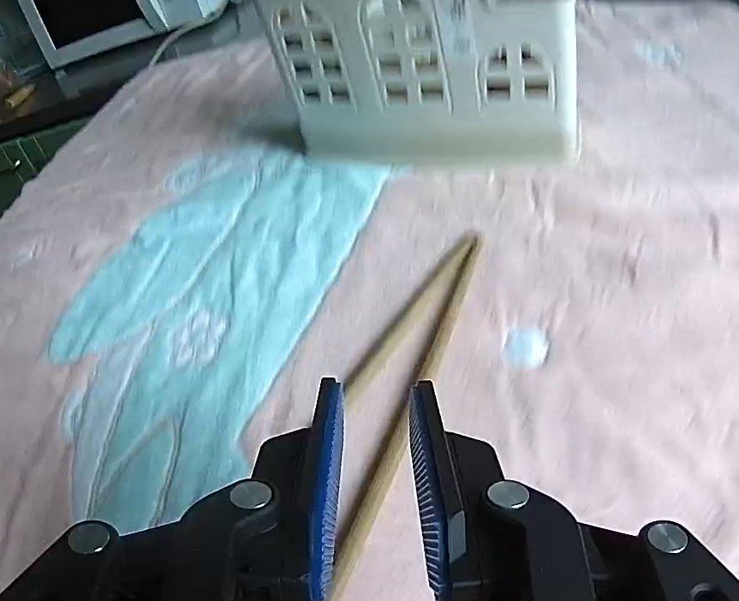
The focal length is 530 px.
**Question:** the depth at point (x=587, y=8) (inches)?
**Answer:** 18.4 in

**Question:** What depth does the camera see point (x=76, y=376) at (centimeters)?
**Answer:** 28.1 cm

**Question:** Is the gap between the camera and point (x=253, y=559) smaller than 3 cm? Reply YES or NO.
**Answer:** NO

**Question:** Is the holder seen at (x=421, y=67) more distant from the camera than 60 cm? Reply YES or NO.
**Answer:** NO

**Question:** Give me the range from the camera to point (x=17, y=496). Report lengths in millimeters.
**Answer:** 229 mm

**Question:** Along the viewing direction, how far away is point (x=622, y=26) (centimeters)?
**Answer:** 42.5 cm

